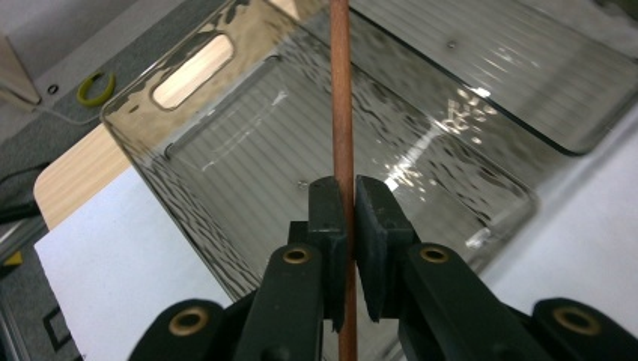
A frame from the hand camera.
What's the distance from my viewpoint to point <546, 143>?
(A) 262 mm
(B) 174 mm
B
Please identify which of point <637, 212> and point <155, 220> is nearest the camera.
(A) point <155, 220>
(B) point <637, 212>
B
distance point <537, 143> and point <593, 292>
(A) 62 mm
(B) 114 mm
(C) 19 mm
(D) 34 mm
B
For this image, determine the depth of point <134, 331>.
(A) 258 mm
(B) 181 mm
A
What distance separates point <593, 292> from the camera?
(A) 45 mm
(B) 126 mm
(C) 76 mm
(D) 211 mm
D
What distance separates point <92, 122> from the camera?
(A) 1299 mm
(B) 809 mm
A
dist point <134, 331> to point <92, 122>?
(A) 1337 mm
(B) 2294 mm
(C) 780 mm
A
